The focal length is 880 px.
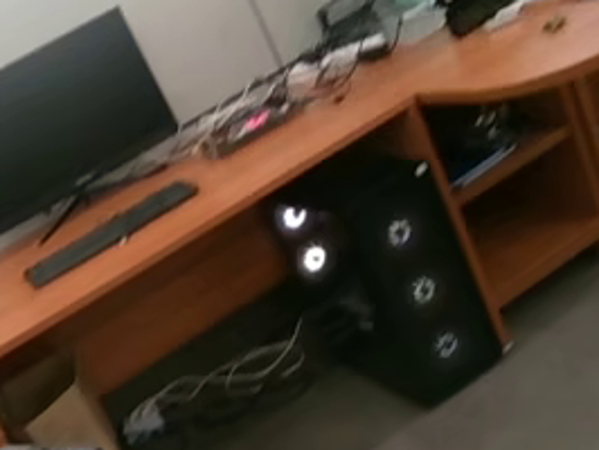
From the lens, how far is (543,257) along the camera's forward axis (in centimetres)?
211.7

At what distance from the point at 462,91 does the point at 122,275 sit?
0.707 meters

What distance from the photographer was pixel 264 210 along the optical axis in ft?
6.905

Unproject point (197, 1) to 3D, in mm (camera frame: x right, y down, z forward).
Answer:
(-265, -569, 2238)

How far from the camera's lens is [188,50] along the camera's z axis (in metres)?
2.241

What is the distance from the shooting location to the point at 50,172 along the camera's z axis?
6.713ft

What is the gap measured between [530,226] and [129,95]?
1.043 metres

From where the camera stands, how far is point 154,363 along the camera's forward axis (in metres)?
2.046

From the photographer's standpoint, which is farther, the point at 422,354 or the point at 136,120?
the point at 136,120

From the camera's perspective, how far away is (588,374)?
1864 mm

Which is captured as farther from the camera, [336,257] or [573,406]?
[336,257]

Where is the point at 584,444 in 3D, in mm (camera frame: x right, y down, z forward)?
(510, 402, 1672)

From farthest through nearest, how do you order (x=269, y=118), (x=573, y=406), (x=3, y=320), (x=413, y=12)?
(x=413, y=12) > (x=269, y=118) > (x=573, y=406) > (x=3, y=320)

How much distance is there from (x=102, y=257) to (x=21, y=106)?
1.786ft

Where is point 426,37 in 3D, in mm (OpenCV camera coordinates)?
(303, -462, 2257)

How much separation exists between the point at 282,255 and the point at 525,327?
58.2 centimetres

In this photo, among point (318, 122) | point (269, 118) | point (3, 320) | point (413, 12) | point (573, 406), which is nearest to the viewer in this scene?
point (3, 320)

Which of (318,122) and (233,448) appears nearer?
(318,122)

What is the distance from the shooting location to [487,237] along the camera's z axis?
232.7 cm

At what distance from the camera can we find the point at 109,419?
6.343ft

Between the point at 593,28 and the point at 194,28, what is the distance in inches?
38.07

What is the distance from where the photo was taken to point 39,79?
6.606ft

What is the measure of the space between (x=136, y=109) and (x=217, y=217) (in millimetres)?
620
